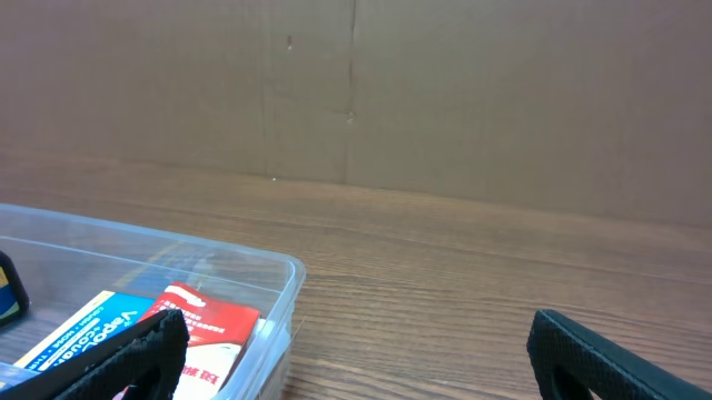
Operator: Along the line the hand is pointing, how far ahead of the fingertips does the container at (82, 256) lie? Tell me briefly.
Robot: The axial distance from the jaws to the container at (82, 256) is 19.7 centimeters.
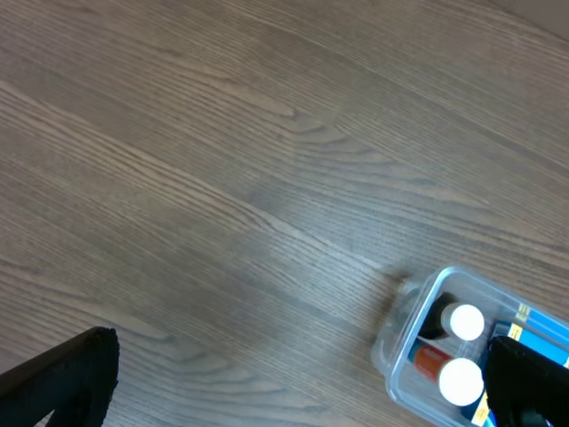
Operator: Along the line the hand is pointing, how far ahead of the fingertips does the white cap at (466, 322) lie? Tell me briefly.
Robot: The axial distance from the jaws to the white cap at (466, 322) is 17.8 centimeters.
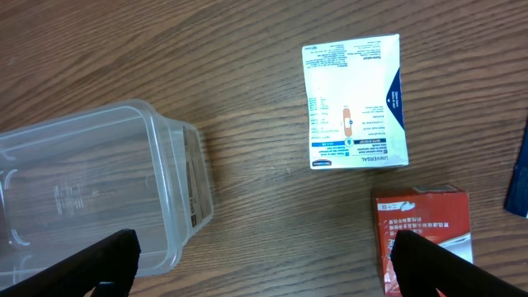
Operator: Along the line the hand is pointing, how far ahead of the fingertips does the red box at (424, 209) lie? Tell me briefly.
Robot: The axial distance from the jaws to the red box at (424, 209) is 10.9 centimeters.
